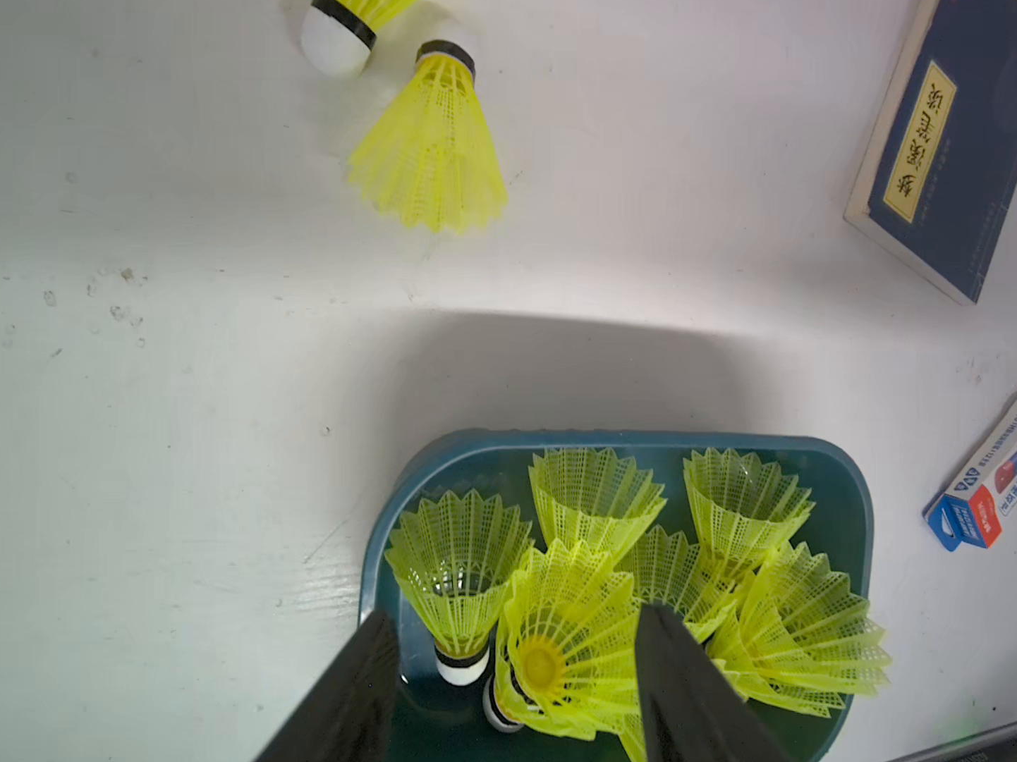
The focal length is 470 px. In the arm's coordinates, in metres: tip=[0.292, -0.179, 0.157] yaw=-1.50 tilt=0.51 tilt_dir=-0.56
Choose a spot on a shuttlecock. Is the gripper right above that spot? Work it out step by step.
Shuttlecock: pixel (458, 548)
Where the gripper would land: (432, 454)
Offset right in the picture: about 0.008 m
Offset up in the picture: about -0.035 m
Picture right, in the arm's axes = (cos(yaw), sin(yaw)) = (cos(-1.50), sin(-1.50)) = (0.071, -0.997)
Picture up, in the arm's axes = (-sin(yaw), cos(yaw)) = (0.997, 0.071)
Move = offset right * picture right + offset up * picture up = 0.008 * (0.071, -0.997) + (-0.035) * (0.997, 0.071) = (-0.034, -0.010) m
New position = tip + move = (0.292, -0.179) + (-0.034, -0.010) = (0.258, -0.189) m
Distance to move = sqrt((-0.034)^2 + (-0.010)^2) = 0.035 m
Lined up (within 0.02 m)? 0.035 >= 0.02, so no
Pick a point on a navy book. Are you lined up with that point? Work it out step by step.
Navy book: pixel (971, 78)
Where the gripper would land: (432, 454)
Offset right in the picture: about 0.351 m
Offset up in the picture: about 0.209 m
Picture right, in the arm's axes = (cos(yaw), sin(yaw)) = (cos(-1.50), sin(-1.50)) = (0.071, -0.997)
Picture up, in the arm's axes = (-sin(yaw), cos(yaw)) = (0.997, 0.071)
Move = offset right * picture right + offset up * picture up = 0.351 * (0.071, -0.997) + 0.209 * (0.997, 0.071) = (0.233, -0.335) m
New position = tip + move = (0.292, -0.179) + (0.233, -0.335) = (0.525, -0.514) m
Distance to move = sqrt(0.233^2 + (-0.335)^2) = 0.408 m
Lined up (within 0.02 m)? 0.408 >= 0.02, so no
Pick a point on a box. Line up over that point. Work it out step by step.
Box: pixel (985, 489)
Where the gripper would land: (432, 454)
Offset right in the picture: about 0.382 m
Offset up in the picture: about -0.050 m
Picture right, in the arm's axes = (cos(yaw), sin(yaw)) = (cos(-1.50), sin(-1.50)) = (0.071, -0.997)
Picture up, in the arm's axes = (-sin(yaw), cos(yaw)) = (0.997, 0.071)
Move = offset right * picture right + offset up * picture up = 0.382 * (0.071, -0.997) + (-0.050) * (0.997, 0.071) = (-0.023, -0.384) m
New position = tip + move = (0.292, -0.179) + (-0.023, -0.384) = (0.269, -0.563) m
Distance to move = sqrt((-0.023)^2 + (-0.384)^2) = 0.385 m
Already lined up (within 0.02 m)? 0.385 >= 0.02, so no
